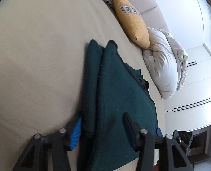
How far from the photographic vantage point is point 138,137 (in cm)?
6.7

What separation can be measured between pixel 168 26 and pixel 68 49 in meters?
2.033

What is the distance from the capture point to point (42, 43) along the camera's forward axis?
0.263 ft

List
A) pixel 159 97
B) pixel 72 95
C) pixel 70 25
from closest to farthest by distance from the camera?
pixel 72 95 → pixel 70 25 → pixel 159 97

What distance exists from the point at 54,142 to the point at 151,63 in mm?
649

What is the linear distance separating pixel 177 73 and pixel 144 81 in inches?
18.32

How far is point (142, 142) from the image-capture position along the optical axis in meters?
0.061

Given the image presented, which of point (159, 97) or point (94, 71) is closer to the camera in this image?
point (94, 71)

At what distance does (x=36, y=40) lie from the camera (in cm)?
7.4

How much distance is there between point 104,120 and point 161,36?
78.0 cm

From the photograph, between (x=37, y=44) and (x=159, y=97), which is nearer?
(x=37, y=44)

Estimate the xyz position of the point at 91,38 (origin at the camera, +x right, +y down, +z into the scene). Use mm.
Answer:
(-27, -94, 159)

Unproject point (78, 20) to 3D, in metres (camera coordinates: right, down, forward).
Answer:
(-0.052, -0.131, 0.142)

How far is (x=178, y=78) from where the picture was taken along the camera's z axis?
0.602 meters

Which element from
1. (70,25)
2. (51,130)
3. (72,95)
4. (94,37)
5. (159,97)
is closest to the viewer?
(51,130)

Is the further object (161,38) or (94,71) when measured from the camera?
(161,38)

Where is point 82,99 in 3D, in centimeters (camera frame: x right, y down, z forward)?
(-2.9, 1.7, 11.1)

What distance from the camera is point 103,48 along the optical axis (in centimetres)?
17.8

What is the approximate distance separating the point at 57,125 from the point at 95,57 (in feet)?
0.375

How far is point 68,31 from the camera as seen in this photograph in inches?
4.60

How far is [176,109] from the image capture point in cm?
136.7

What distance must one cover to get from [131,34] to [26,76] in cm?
42.9

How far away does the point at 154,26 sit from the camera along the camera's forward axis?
3.961 ft
